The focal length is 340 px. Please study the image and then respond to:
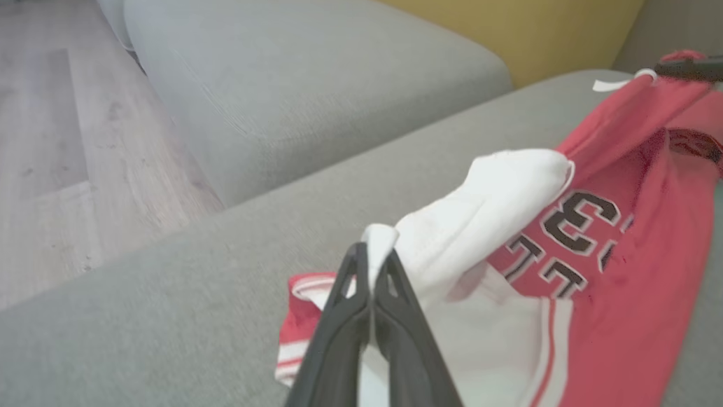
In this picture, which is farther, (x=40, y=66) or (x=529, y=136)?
(x=40, y=66)

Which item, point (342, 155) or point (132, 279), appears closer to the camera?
point (132, 279)

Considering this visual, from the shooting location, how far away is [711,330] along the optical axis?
0.675 ft

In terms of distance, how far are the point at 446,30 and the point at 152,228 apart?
2.586 feet

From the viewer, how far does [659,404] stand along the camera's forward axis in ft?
0.571

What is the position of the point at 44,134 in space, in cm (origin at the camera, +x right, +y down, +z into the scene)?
(-99.8, -21.7, 106.8)

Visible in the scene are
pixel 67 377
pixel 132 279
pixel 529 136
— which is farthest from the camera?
pixel 529 136

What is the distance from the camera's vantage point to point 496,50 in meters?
0.728

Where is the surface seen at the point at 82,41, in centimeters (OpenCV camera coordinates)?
(-135.8, -79.0, 167.9)

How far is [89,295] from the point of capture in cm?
24.7

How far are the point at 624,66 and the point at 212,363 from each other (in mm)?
1016

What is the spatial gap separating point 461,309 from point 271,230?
16.6cm

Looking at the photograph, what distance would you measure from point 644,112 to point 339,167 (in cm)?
28.4

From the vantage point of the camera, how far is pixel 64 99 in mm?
1239

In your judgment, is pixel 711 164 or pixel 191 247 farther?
pixel 711 164

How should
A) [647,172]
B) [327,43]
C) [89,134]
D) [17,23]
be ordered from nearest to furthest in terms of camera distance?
[647,172]
[327,43]
[89,134]
[17,23]

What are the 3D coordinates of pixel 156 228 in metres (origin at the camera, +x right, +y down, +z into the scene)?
(-0.469, 0.058, 0.780)

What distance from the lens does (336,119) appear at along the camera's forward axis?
1.606ft

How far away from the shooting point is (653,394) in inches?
6.74

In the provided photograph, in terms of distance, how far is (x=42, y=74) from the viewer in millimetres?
1402

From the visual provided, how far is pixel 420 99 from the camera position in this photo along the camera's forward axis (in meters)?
0.551

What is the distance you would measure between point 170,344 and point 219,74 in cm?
48.1

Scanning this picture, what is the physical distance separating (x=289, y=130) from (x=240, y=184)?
0.107 m
